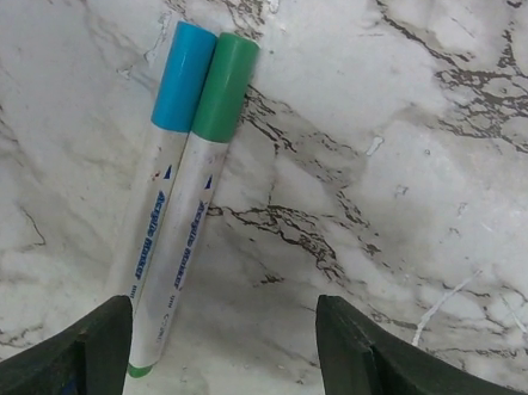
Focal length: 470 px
- Width across the white pen near x=218, y=112, please. Use a full sentence.
- Measured across, the white pen near x=218, y=112 comes to 1.2 cm.
- So how long's the white pen near x=218, y=112? Use a full sentence.
- The physical length of the white pen near x=218, y=112 comes to roughly 12.4 cm.
